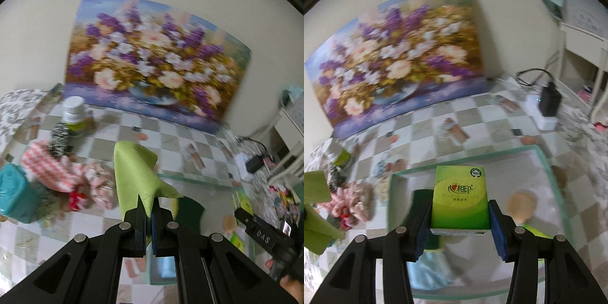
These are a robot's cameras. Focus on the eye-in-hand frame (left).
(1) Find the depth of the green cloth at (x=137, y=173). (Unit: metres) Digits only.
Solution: 0.121
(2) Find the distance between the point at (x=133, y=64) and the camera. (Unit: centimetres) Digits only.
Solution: 37.6
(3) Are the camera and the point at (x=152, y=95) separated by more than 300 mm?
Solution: Yes
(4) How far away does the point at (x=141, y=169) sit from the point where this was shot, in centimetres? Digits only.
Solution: 12.2
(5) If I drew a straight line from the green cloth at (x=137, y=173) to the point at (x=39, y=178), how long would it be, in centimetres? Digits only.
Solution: 25.4
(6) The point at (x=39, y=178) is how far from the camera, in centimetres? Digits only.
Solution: 23.1
